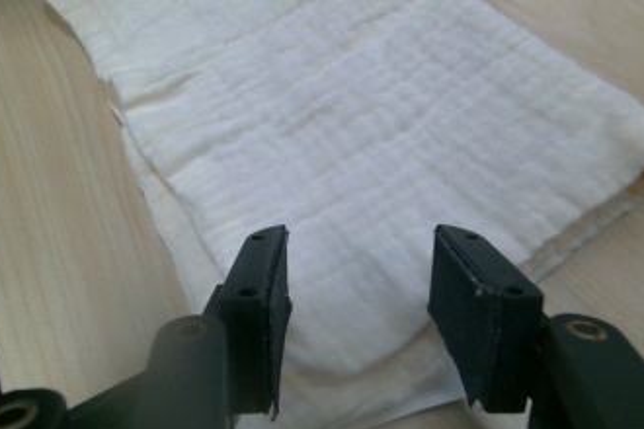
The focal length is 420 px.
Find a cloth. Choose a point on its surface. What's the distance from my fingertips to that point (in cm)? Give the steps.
Where the fingertips would meet: at (356, 266), depth: about 11.2 cm
Cloth: at (379, 125), depth: about 15.4 cm
Forward = object depth - fingertip depth = 15.4 - 11.2 = 4.2 cm
Right of the fingertips: about 1.2 cm
Down from the fingertips: about -4.8 cm
Straight-line distance = sqrt(forward^2 + right^2 + down^2) = sqrt(4.2^2 + 1.2^2 + (-4.8)^2) = 6.5 cm
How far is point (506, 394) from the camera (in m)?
0.073
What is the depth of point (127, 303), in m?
0.140
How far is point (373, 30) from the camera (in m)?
0.177
